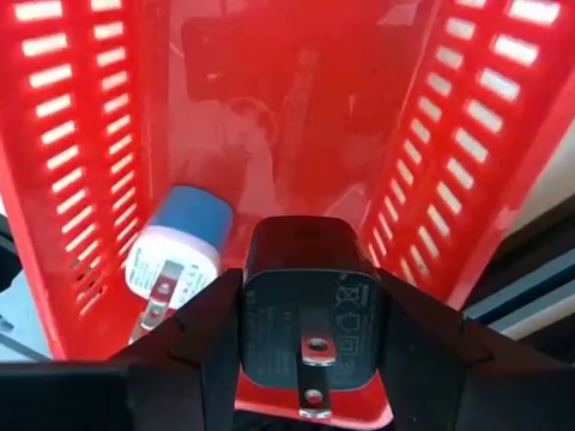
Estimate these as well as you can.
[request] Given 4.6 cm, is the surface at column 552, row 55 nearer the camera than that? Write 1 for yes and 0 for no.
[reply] 0
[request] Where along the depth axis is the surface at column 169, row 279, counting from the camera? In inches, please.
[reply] 5.2 in.
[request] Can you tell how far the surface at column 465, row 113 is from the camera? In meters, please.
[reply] 0.104 m.
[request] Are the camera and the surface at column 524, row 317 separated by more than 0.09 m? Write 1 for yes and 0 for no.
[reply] 1
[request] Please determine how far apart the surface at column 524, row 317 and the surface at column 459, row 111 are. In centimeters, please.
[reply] 11.9 cm.
